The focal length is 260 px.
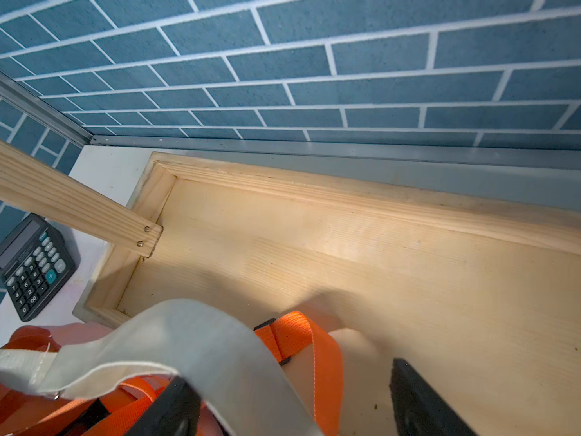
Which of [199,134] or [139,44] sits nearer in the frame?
[139,44]

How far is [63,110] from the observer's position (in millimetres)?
532

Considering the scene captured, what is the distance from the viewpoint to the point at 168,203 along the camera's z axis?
16.37 inches

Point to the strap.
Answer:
[201,344]

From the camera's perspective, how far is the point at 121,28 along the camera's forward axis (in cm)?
30.1

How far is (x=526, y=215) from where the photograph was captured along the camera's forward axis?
0.221 metres

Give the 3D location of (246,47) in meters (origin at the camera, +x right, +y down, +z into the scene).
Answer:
(-0.047, -0.168, 0.282)

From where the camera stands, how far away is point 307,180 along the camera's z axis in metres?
0.298

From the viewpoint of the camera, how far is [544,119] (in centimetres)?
26.0

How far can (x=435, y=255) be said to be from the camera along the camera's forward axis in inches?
10.56

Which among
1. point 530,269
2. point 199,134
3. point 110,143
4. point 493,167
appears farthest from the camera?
point 110,143

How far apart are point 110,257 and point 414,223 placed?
0.390 m

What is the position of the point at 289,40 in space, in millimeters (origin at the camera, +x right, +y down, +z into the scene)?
(-1, -161, 260)

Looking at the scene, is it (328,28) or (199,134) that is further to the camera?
(199,134)

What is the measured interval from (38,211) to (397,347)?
0.384m

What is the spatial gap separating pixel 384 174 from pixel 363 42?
0.465 feet

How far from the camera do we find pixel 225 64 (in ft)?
1.018

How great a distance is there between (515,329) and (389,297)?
4.08 inches
